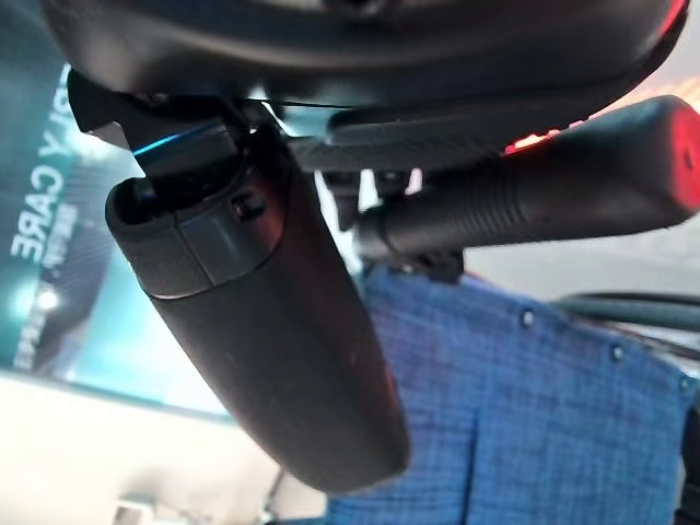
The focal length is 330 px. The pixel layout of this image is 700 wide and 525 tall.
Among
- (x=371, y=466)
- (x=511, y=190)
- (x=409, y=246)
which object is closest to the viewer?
(x=371, y=466)

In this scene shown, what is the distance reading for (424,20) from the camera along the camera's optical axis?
41mm

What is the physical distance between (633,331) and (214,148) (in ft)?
1.474

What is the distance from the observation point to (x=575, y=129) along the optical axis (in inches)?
3.61

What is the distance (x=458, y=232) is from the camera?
0.121 metres

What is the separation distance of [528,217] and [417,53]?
0.242 ft

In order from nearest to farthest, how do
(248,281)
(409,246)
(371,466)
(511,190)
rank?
1. (248,281)
2. (371,466)
3. (511,190)
4. (409,246)

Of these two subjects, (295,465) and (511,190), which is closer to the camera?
(295,465)

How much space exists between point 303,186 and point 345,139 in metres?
0.012

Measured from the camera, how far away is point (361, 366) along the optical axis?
6.7 centimetres

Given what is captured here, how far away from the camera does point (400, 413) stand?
0.259ft

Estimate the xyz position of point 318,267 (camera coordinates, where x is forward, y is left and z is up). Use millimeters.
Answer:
(60, 6, 1)

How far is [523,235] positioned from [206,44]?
0.329 ft

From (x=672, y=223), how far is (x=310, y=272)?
3.52 inches

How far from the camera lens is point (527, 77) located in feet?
0.159

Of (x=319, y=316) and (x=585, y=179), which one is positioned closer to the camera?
(x=319, y=316)

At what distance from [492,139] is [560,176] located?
0.150 ft

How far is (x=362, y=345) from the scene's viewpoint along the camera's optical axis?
0.068 metres

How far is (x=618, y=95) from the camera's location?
0.052 metres

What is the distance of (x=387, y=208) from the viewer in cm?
13.9

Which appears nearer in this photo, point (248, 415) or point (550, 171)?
point (248, 415)

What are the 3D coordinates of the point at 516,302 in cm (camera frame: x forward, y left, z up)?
(31.1, -15.8, -2.8)

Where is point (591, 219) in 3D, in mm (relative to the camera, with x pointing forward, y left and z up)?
(89, -65, 14)
